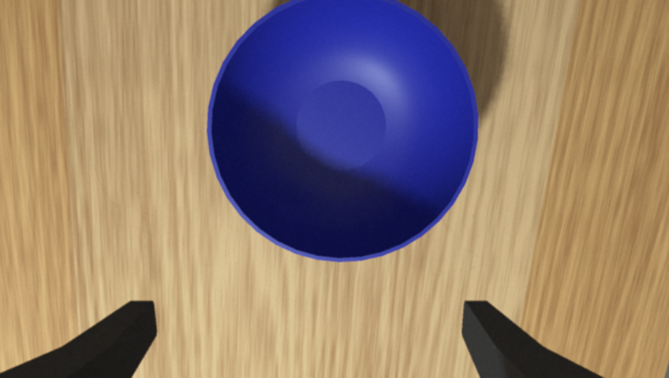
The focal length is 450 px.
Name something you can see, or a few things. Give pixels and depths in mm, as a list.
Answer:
- bowl (342, 127): 360 mm

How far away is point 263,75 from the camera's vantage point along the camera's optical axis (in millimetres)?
330

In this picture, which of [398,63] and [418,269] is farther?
[418,269]

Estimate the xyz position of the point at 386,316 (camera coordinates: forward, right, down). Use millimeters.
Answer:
(403, 47, 116)

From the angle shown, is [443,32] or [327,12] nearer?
[327,12]

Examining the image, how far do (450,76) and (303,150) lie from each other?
12.9 cm

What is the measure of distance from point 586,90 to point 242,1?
11.09 inches

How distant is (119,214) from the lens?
0.381 metres

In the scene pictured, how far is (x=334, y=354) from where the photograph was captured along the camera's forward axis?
0.412 m

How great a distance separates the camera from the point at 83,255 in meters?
0.389

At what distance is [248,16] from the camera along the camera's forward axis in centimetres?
34.5

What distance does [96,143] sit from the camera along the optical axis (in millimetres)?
367

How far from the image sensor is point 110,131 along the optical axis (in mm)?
365

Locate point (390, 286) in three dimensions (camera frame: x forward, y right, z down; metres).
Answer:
(0.396, 0.050, 0.087)

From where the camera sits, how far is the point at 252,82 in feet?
1.074

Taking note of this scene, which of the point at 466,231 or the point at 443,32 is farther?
the point at 466,231

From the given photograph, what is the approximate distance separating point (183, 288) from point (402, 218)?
0.676 ft

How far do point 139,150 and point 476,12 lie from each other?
292 millimetres
